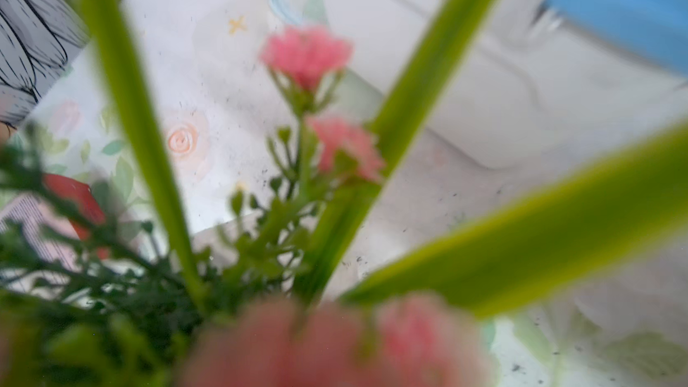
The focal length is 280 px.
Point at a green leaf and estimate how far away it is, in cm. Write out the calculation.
Location: (644, 352)
Endpoints: (637, 372), (654, 332)
Span in the image = √((654 − 637)² + (372 − 332)²) = 43 px
Real span ≈ 3.0 cm
Distance from the camera = focal length × real span ÷ span in the image = 280 × 3.0 ÷ 43 = 19.5 cm
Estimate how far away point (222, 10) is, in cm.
30.4
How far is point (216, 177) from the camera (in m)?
0.265
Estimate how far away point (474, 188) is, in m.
0.232
